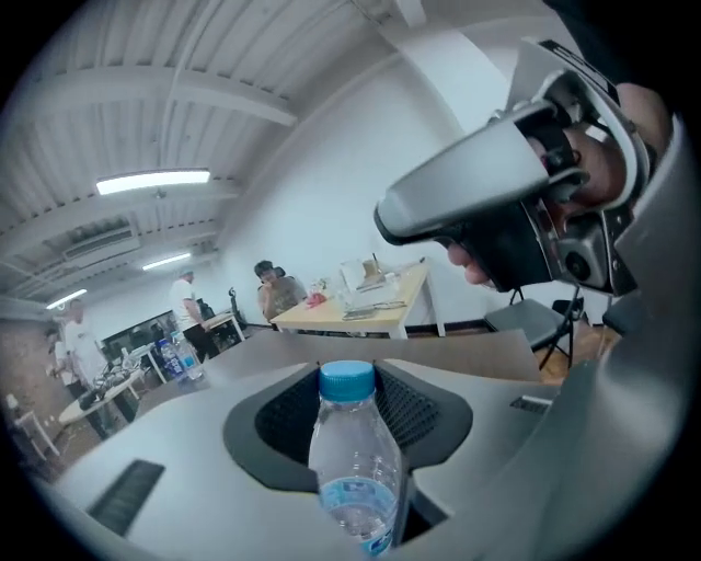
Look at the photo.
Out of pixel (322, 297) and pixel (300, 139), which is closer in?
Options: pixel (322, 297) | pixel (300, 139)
pixel (322, 297)
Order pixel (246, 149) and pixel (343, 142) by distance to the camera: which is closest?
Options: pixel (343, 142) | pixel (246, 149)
pixel (343, 142)
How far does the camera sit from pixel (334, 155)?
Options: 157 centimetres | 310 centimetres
157 centimetres
